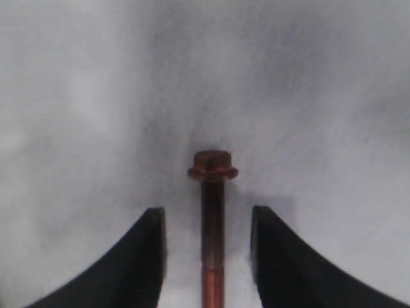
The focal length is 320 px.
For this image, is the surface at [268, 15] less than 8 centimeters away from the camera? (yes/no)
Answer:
No.
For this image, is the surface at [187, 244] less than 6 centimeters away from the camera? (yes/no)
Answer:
No.
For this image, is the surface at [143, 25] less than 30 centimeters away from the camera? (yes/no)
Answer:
Yes.
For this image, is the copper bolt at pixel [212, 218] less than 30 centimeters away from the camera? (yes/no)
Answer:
Yes.
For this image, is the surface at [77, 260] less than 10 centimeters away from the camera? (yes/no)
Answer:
No.
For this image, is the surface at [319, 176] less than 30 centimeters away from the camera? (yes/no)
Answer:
Yes.
